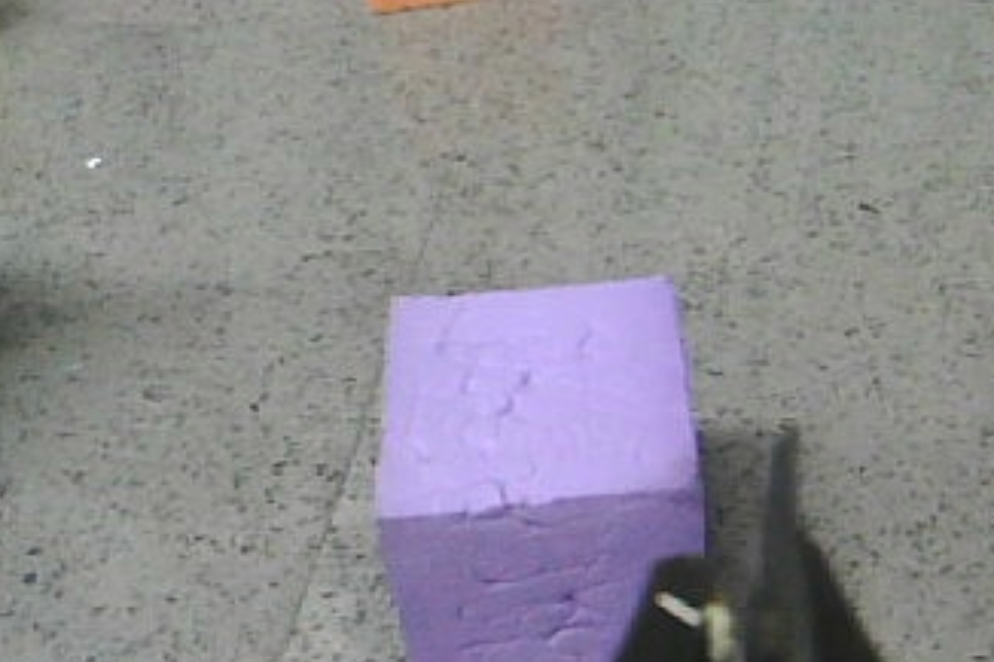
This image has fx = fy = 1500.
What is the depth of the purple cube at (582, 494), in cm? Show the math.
Real size ~ 5.7 cm
Opposite edges: (378, 510), (700, 485)
Size in pixels = sqrt((700 - 378)**2 + (510 - 485)**2) = 323 px
Distance = focal length * real size / size in pixels = 1500 * 5.7 / 323 = 26.5 cm
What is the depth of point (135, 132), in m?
0.468
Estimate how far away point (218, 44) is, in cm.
50.9
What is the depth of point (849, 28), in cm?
50.0
